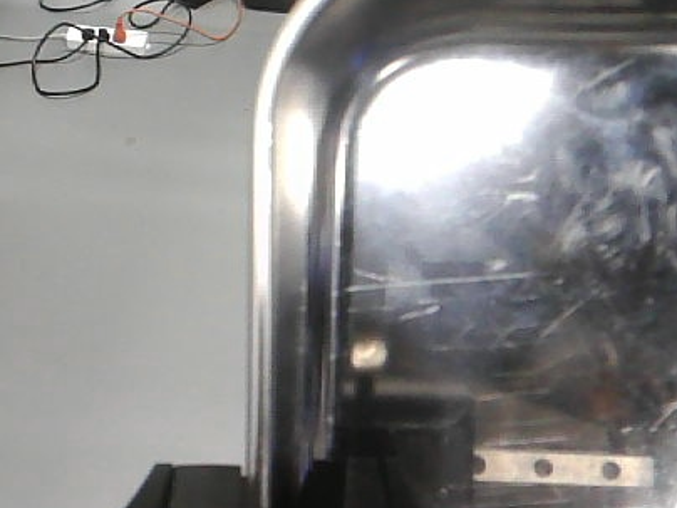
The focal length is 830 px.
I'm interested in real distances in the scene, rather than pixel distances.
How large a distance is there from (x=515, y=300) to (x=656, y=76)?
0.047 meters

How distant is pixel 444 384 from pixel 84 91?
2.342 metres

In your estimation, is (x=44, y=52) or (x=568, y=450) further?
(x=44, y=52)

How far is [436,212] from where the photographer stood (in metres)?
0.158

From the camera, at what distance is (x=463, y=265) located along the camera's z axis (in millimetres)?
161

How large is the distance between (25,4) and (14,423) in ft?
5.411

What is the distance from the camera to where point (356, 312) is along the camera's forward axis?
0.514 ft

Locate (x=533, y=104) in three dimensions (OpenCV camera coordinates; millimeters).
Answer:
(35, -27, 156)

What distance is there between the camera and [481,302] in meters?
0.162

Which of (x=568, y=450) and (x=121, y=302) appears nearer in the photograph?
(x=568, y=450)

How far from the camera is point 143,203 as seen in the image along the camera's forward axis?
1.812 m

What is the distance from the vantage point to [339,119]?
6.02 inches

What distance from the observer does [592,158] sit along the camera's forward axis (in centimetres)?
15.9

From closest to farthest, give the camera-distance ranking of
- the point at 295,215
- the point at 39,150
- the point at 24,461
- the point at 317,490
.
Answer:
the point at 317,490 < the point at 295,215 < the point at 24,461 < the point at 39,150

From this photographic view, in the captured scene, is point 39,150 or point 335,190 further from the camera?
point 39,150

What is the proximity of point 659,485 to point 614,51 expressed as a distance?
0.277ft

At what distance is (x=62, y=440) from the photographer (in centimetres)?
133.5

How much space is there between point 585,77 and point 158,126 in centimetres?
197.4

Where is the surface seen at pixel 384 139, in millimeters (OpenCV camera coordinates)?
(8, -21, 154)

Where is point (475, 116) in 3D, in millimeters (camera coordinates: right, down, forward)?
(25, -25, 156)

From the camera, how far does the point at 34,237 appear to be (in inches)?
68.18

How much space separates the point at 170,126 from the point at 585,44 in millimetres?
1961

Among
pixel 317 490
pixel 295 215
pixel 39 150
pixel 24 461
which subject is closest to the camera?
pixel 317 490
